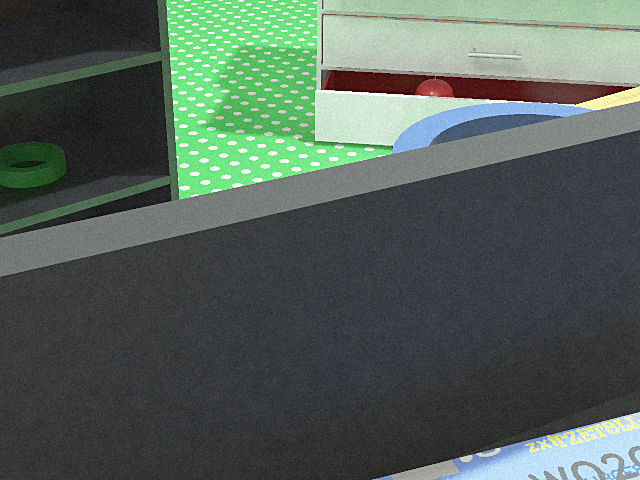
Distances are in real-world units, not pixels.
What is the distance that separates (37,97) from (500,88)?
103.1 cm

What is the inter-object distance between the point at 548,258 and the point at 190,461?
0.08 meters

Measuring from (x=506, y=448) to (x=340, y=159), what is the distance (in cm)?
178.7

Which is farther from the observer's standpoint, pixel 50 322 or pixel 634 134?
pixel 634 134

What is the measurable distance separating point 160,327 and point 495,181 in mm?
70

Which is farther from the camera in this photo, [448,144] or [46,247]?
[448,144]

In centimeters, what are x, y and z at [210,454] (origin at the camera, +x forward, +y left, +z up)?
(19.0, 2.1, -4.1)

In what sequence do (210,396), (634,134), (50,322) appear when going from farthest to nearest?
(634,134) > (210,396) > (50,322)

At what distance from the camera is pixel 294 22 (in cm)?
274.5

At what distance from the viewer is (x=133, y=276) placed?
6.47 inches

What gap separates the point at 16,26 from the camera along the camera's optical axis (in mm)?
1446

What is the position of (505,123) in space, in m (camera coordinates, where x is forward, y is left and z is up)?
(0.347, -0.064, 0.040)

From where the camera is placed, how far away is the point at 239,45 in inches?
101.24

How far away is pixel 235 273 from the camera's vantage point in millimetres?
174

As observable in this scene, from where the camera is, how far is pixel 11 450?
0.17m

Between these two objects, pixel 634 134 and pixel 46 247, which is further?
pixel 634 134

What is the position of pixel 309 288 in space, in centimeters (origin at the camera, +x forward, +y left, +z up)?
(18.3, 0.2, -0.9)

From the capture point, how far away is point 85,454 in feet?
0.58

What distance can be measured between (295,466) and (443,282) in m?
0.05

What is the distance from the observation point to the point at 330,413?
0.20 m

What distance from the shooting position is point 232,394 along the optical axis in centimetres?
18.6

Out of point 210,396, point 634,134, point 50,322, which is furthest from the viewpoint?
point 634,134
